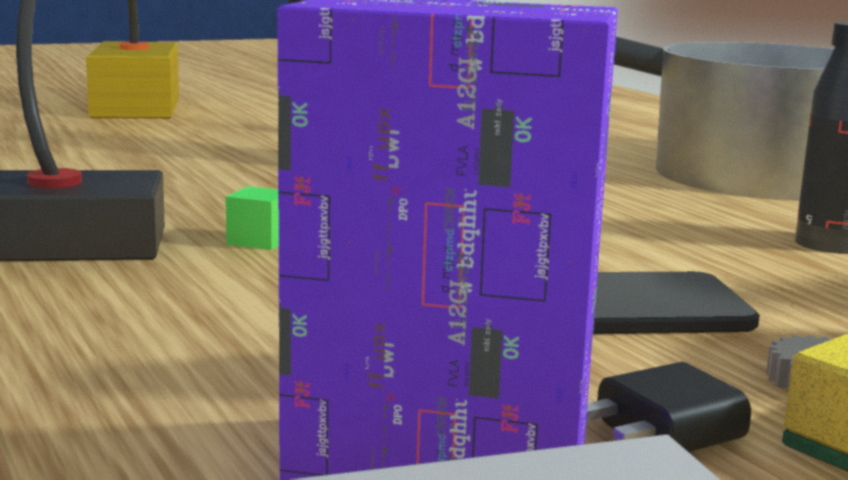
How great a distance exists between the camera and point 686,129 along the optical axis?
0.845 m

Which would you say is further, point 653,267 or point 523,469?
point 653,267

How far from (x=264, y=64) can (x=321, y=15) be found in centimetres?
113.2

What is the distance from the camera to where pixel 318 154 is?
35.0 cm

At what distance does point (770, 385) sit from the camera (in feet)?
1.600

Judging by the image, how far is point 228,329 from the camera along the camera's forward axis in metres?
0.532

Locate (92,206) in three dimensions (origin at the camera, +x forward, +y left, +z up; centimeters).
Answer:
(61.8, 18.0, 1.8)

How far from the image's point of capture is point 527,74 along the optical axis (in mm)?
331

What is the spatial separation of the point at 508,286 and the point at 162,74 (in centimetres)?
76.0

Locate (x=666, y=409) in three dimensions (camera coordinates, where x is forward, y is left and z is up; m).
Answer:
(0.413, -0.088, -0.062)

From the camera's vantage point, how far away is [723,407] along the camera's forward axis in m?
0.422

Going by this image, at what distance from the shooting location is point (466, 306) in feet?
1.160

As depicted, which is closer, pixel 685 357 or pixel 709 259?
pixel 685 357

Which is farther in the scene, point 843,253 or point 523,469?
point 843,253

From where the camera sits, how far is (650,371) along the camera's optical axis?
446 millimetres

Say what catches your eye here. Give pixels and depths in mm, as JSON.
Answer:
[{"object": "block", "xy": [252, 218], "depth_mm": 657}, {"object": "plug", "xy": [672, 406], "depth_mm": 415}]

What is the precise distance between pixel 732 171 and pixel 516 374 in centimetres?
51.5

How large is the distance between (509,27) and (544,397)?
115mm
